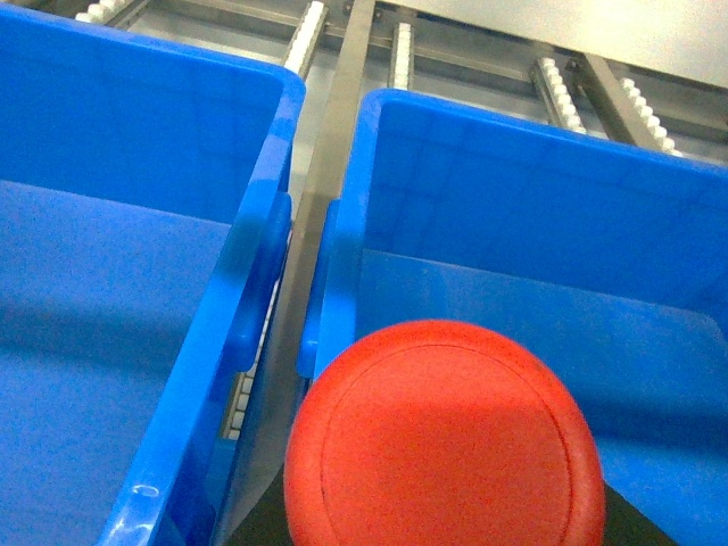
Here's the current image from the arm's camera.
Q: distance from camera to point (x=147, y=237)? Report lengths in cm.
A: About 39.9cm from the camera.
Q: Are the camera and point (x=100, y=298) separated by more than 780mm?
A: no
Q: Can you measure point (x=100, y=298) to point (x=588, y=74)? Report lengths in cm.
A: roughly 91.9cm
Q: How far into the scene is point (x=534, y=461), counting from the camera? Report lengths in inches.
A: Maybe 2.3in.
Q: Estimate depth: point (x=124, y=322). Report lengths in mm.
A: Roughly 350mm from the viewpoint.
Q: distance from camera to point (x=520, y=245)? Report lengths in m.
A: Somewhere near 0.421m.
